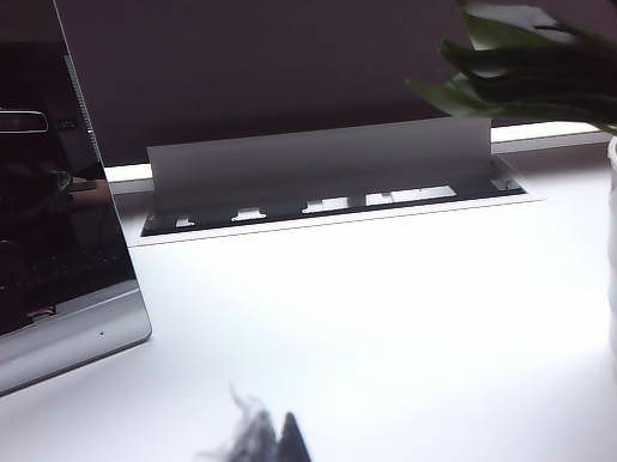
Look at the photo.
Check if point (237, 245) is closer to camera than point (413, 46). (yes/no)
Yes.
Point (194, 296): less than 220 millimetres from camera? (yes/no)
No.
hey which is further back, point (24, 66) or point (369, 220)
point (369, 220)
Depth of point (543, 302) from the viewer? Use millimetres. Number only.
378
